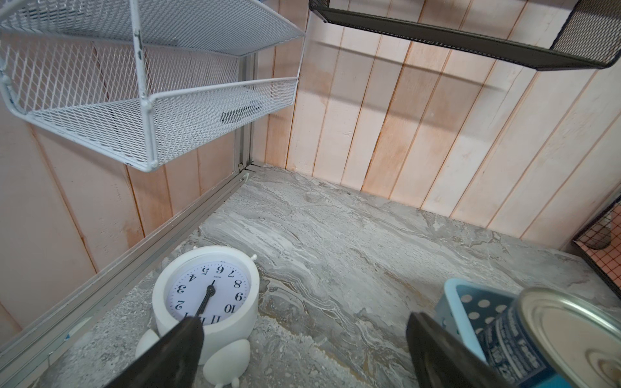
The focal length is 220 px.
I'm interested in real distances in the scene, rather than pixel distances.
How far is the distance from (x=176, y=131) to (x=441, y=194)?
1.586 ft

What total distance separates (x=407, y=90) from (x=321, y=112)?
0.530 ft

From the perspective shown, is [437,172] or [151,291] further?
[437,172]

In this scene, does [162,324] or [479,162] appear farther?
[479,162]

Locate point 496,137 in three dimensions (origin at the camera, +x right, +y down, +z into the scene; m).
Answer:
(0.348, -0.101, 0.394)

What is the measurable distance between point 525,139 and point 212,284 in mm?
541

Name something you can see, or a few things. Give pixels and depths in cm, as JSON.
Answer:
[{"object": "white clock", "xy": [201, 290], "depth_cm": 19.4}]

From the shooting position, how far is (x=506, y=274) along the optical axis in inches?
13.05

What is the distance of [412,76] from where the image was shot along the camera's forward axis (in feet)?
1.26

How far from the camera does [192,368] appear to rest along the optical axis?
0.09 metres

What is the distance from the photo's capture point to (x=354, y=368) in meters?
0.19

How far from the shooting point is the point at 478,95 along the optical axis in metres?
0.38

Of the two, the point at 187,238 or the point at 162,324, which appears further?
the point at 187,238

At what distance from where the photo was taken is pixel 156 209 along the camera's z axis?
0.33m

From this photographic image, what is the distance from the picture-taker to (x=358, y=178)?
482 millimetres

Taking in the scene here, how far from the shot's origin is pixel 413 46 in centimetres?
36.7

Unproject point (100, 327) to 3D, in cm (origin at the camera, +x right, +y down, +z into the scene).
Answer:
(-17.2, 10.2, 18.2)

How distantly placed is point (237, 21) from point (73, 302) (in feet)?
1.06
